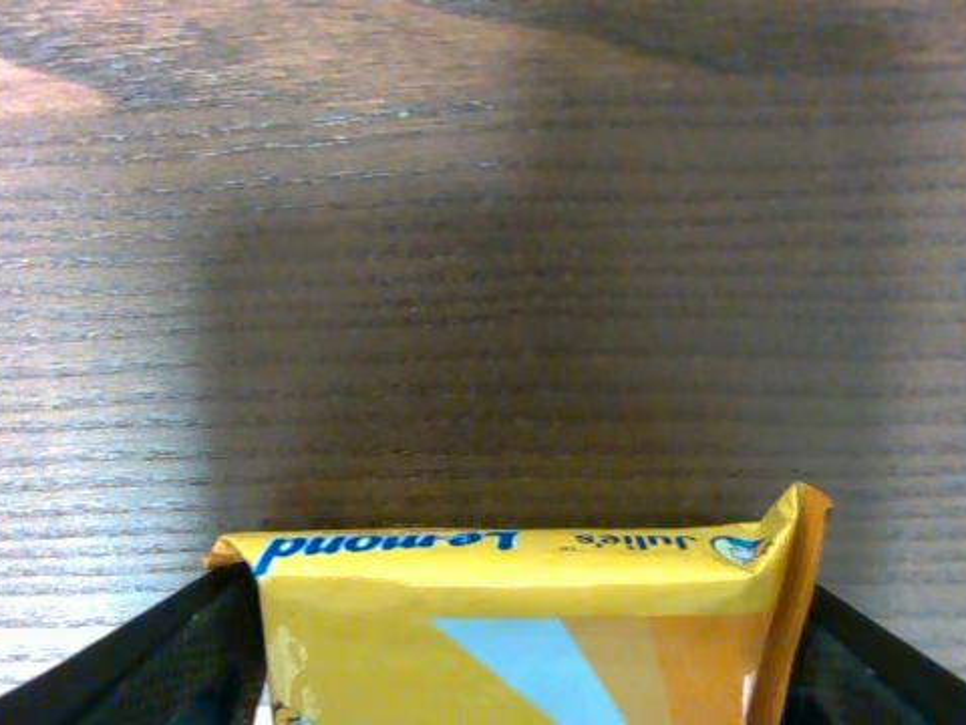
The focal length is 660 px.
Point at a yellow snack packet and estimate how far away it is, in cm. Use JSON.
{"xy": [463, 625], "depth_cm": 7.2}
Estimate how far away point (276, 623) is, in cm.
7.3
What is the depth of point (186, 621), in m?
0.073
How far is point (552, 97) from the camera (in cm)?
8.5
